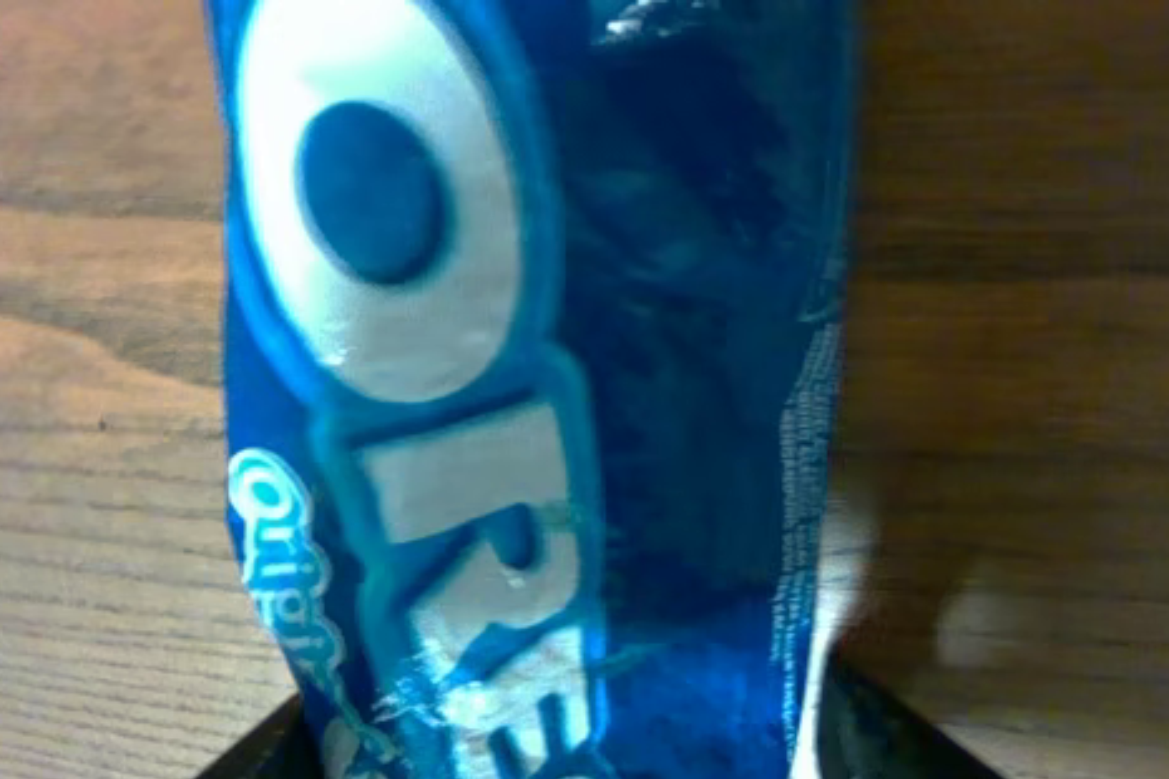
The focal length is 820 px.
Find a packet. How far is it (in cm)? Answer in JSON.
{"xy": [534, 199], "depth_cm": 6.4}
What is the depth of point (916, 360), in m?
0.078
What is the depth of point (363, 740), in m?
0.083
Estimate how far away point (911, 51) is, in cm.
6.9
